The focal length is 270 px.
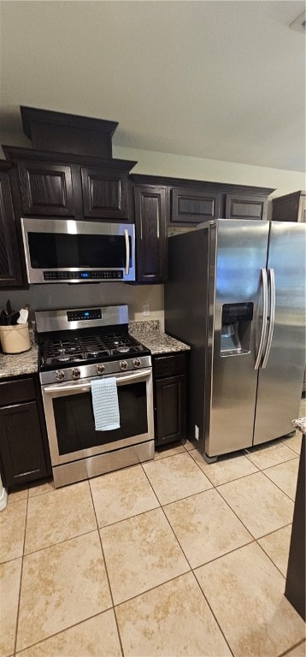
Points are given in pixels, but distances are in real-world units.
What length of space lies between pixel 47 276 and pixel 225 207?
166 centimetres

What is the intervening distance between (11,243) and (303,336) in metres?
2.26

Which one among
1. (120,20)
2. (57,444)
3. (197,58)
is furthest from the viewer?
(57,444)

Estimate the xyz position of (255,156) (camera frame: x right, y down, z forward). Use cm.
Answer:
(101, -169, 265)

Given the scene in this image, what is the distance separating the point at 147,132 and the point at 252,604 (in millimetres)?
3011

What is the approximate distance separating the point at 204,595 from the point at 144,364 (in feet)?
4.17

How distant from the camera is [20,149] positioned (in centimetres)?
167

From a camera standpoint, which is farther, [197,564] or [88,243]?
[88,243]

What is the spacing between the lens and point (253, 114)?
1938 mm

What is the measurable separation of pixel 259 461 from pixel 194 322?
1.25 m

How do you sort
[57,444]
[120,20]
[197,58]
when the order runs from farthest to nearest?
[57,444], [197,58], [120,20]

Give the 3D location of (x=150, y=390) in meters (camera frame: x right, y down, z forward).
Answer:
(-0.02, 0.47, 2.07)

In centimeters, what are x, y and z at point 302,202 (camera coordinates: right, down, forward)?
(156, -132, 283)

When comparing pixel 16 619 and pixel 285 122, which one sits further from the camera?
pixel 285 122

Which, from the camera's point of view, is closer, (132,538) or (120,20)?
(120,20)

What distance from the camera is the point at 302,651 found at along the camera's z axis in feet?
3.67

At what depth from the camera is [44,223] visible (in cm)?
182

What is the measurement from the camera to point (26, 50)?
4.36 ft

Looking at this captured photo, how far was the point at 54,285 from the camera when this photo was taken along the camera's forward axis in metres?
2.29

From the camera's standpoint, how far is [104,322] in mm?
2408

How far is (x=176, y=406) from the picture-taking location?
7.39 ft

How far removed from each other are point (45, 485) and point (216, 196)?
2.70 m

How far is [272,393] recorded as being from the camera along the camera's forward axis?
221 centimetres
